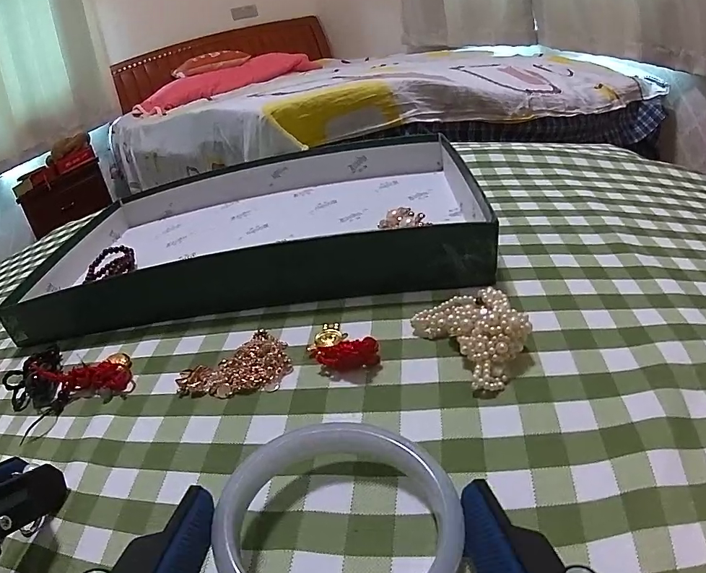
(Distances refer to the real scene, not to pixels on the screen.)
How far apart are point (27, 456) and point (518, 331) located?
231mm

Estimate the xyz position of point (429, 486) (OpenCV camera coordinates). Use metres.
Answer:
(0.022, 0.054, 0.111)

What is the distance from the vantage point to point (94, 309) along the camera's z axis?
237 millimetres

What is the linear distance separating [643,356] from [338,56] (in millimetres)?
3039

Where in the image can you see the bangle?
(339, 546)

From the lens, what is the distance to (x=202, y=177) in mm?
408

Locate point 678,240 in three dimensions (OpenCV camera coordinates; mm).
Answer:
(224, -46, 246)

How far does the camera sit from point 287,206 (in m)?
0.370

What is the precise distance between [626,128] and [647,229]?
1.149 metres

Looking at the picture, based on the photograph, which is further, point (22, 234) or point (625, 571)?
point (22, 234)

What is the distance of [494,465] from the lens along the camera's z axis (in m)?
0.127

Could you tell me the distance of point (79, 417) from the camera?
0.181m

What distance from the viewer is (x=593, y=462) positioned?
120 millimetres

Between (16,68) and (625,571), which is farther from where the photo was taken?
(16,68)

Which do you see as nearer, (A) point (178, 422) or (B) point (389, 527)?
(B) point (389, 527)

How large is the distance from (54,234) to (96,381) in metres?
0.474

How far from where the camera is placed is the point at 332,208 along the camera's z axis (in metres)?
0.341

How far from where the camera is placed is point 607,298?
0.648ft
